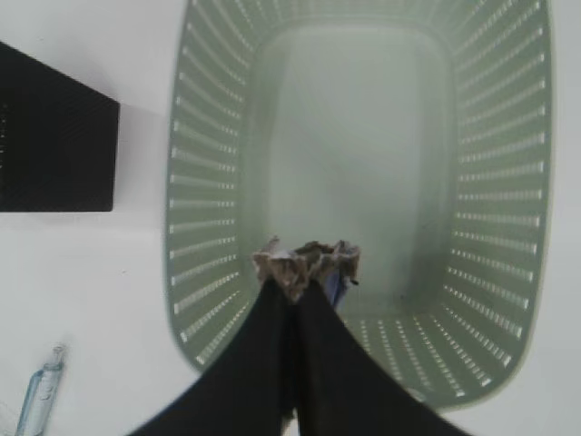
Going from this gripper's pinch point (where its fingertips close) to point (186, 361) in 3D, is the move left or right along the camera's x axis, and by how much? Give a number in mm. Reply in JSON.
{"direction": "left", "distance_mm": 42}

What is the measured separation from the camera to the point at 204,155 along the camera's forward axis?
0.754ft

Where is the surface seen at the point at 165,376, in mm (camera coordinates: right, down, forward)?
(-79, 109, 278)

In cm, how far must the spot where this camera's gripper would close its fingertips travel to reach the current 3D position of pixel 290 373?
2.1

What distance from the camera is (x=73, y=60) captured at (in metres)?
0.292

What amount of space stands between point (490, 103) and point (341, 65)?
90mm

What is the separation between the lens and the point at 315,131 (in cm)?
27.3

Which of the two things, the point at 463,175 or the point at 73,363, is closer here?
the point at 463,175

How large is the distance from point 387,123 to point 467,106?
0.045 meters

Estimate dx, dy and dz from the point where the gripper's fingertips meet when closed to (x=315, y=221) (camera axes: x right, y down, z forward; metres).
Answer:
(0.015, -0.013, 0.150)

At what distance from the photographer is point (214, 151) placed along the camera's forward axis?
9.51 inches

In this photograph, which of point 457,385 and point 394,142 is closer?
point 457,385

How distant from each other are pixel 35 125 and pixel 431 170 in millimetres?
210

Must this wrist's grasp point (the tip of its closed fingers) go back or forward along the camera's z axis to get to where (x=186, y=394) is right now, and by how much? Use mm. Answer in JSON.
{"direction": "back", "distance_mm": 50}

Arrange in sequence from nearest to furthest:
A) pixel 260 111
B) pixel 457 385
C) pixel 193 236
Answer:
pixel 457 385 → pixel 193 236 → pixel 260 111

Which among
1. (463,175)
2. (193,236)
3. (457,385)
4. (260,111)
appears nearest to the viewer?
(457,385)

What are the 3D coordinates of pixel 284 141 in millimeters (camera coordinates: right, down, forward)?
(-5, -37, 275)

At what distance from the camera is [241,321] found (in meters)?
0.240

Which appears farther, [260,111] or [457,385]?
[260,111]

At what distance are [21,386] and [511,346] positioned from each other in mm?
287

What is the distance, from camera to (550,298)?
26.1 cm

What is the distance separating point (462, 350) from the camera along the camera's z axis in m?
0.206

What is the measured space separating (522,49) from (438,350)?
144 millimetres

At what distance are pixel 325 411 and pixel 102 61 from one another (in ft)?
0.937

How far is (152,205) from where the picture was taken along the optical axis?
0.283 m

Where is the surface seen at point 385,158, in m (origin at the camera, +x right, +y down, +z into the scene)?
(0.056, -0.026, 0.268)

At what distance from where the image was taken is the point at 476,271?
0.226m
